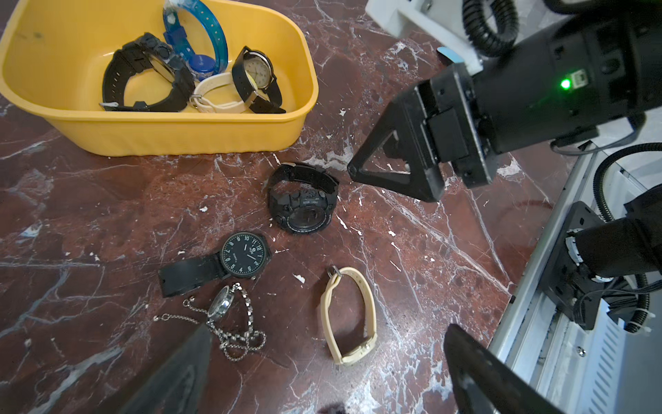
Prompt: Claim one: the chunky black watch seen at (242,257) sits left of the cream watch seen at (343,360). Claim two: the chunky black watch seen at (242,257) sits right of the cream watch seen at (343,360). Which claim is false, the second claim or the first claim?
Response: the second claim

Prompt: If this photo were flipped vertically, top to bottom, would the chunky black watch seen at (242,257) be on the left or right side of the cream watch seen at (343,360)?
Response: left

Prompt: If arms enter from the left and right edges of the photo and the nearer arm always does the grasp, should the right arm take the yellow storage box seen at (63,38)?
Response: no

